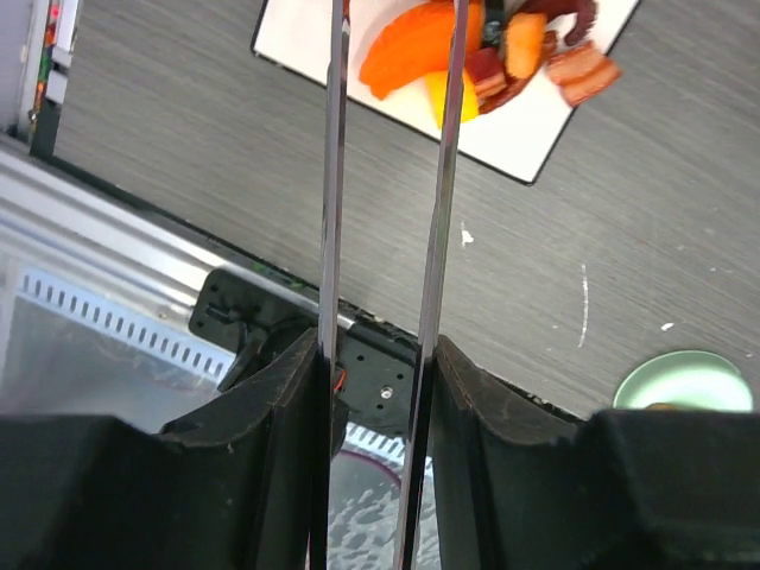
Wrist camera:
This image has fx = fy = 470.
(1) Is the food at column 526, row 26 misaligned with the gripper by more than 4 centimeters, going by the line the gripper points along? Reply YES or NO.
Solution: YES.
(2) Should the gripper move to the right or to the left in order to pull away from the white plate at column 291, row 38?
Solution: right
